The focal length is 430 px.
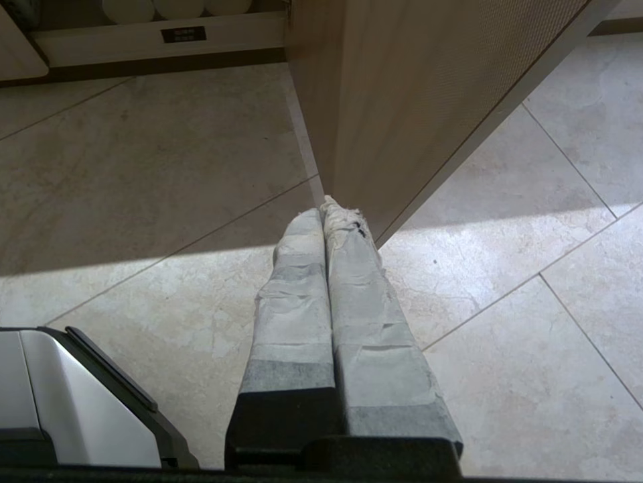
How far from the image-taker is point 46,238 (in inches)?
27.02

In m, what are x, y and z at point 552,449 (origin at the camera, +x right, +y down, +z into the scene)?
(0.357, 0.324, 0.693)

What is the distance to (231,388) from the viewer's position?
0.66 meters

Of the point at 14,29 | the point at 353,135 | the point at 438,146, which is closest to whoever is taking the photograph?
the point at 438,146

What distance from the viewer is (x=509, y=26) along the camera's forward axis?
0.21 metres

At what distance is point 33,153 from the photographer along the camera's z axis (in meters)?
0.73

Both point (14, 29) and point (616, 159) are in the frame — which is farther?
point (616, 159)

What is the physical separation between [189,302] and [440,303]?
0.41m

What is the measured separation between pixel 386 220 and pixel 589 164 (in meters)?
0.60

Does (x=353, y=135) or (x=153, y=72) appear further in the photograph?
(x=153, y=72)

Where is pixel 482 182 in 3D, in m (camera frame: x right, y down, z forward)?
(0.291, -0.106, 0.809)

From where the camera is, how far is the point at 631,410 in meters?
0.72

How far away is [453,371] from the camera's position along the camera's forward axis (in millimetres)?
709

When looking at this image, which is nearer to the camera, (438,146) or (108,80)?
(438,146)

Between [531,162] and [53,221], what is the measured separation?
33.92 inches

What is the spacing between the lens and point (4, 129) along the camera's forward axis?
732mm

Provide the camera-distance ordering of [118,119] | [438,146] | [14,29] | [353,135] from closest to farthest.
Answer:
[438,146] < [353,135] < [14,29] < [118,119]

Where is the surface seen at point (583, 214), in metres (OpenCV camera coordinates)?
(0.471, -0.049, 0.815)

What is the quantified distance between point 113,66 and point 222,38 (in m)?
0.22

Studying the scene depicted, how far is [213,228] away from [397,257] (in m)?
0.32

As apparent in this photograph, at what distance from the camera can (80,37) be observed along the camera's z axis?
27.01 inches

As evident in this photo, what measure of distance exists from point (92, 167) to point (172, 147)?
14.3 cm

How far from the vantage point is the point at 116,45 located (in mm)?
714
